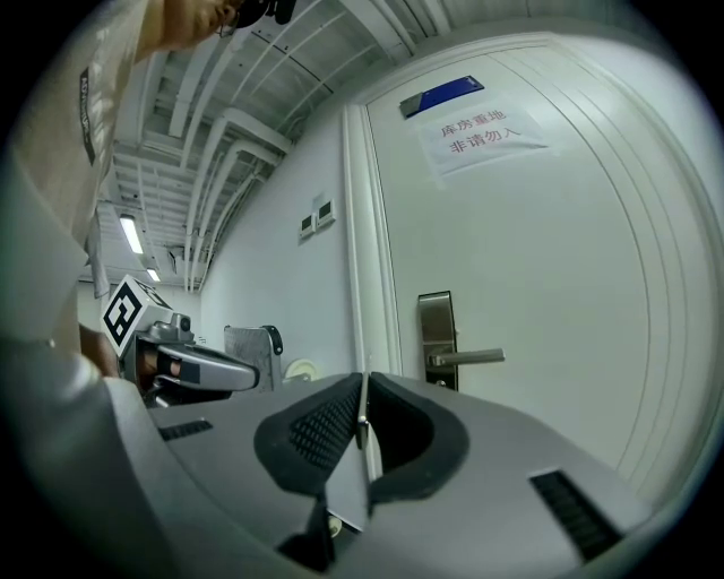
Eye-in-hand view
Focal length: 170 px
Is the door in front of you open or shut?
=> The door is shut.
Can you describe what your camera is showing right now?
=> My gripper is facing a white door with a metal lever handle and a paper sign, with a person and another gripper-like device carrying a black-and-white marker cube on the left.
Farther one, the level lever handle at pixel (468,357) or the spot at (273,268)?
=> spot at (273,268)
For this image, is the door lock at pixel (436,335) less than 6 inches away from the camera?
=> No
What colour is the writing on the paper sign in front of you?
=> Red Chinese characters
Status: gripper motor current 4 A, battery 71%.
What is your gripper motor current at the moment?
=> My gripper motor current is 4 A.
